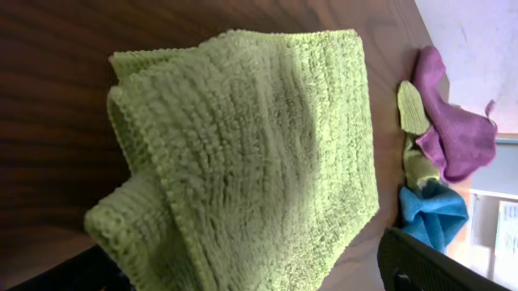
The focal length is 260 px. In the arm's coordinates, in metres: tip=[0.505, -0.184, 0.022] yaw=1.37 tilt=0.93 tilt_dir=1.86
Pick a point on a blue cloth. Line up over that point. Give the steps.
Blue cloth: at (434, 210)
Spot straight below the gripper: (258, 238)
Error right in the image ~ 0.396 m
Error up in the image ~ -0.083 m, ignoring height (the point only appears above the landing spot because of the viewpoint)
Image right, in the arm's axes = (cos(yaw), sin(yaw)) = (cos(1.37), sin(1.37)) = (0.199, 0.980)
Image up, in the arm's axes = (-sin(yaw), cos(yaw)) = (-0.980, 0.199)
Move = error right * image right + error up * image up = 0.396 * (0.199, 0.980) + (-0.083) * (-0.980, 0.199) = (0.160, 0.372) m
Target = tip + move = (0.505, -0.184) + (0.160, 0.372) = (0.665, 0.188) m
Length of the move = sqrt(0.160**2 + 0.372**2) = 0.405 m
Already lined up (within 0.02 m)? 0.405 >= 0.02, so no
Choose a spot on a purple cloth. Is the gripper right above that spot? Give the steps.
Purple cloth: at (456, 144)
Spot straight below the gripper: (258, 238)
Error right in the image ~ 0.365 m
Error up in the image ~ 0.021 m
Image right, in the arm's axes = (cos(yaw), sin(yaw)) = (cos(1.37), sin(1.37)) = (0.199, 0.980)
Image up, in the arm's axes = (-sin(yaw), cos(yaw)) = (-0.980, 0.199)
Move = error right * image right + error up * image up = 0.365 * (0.199, 0.980) + 0.021 * (-0.980, 0.199) = (0.052, 0.362) m
Target = tip + move = (0.505, -0.184) + (0.052, 0.362) = (0.557, 0.178) m
Length of the move = sqrt(0.052**2 + 0.362**2) = 0.366 m
Lined up (within 0.02 m)? 0.366 >= 0.02, so no
